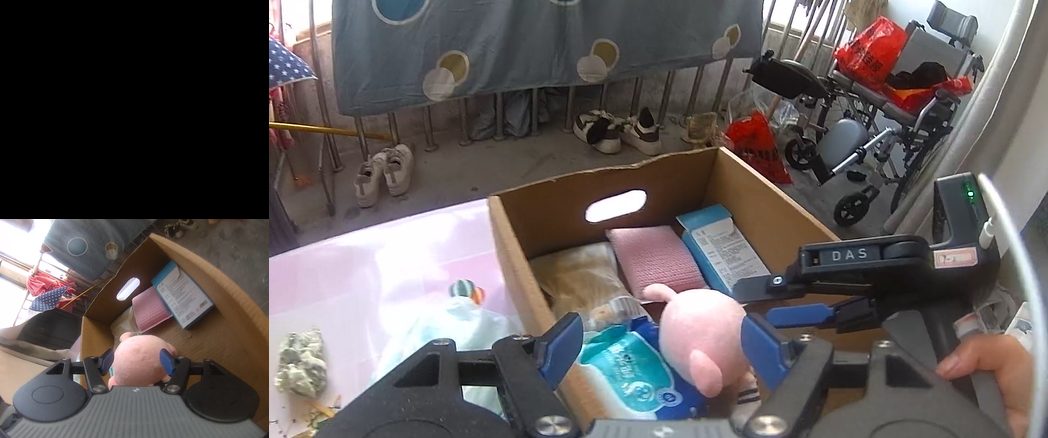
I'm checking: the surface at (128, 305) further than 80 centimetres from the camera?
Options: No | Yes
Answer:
No
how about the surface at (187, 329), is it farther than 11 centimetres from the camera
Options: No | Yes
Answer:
Yes
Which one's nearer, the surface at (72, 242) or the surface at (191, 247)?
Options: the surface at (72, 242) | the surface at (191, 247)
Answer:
the surface at (191, 247)
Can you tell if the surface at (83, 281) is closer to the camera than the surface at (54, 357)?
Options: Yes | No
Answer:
No
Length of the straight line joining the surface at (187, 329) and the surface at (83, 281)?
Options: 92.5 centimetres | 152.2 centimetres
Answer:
152.2 centimetres
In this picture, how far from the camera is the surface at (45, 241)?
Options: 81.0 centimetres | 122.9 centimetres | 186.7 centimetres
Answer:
81.0 centimetres
